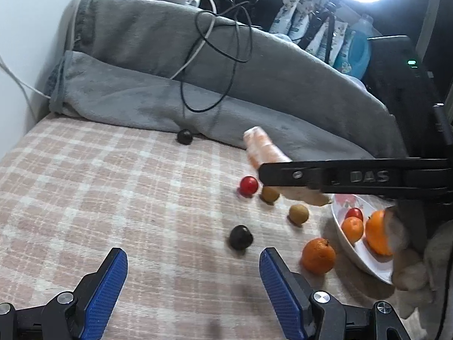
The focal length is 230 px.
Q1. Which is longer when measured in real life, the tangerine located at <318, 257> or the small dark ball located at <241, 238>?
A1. the tangerine

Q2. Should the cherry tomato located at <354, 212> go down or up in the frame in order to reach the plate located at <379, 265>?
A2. down

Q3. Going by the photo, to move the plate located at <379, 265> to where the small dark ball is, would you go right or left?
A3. left

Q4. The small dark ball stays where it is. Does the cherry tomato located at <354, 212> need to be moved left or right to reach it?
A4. left

